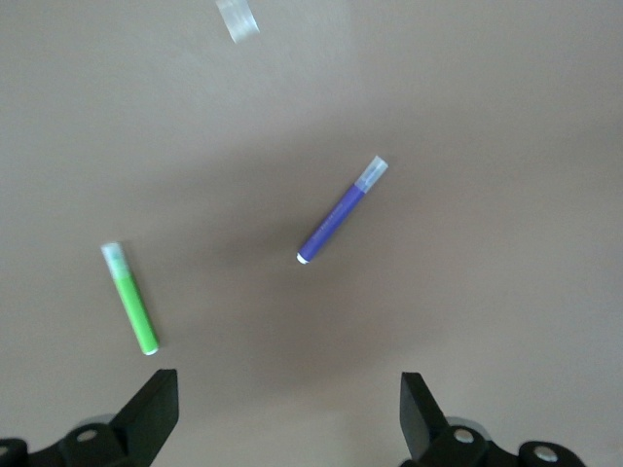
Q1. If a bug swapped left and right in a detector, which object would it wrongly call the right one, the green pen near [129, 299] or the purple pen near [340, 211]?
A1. the green pen

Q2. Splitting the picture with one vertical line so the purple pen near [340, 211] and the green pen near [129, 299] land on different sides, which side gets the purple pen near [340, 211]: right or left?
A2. right

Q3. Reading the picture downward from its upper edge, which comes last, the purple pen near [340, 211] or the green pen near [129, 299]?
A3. the green pen

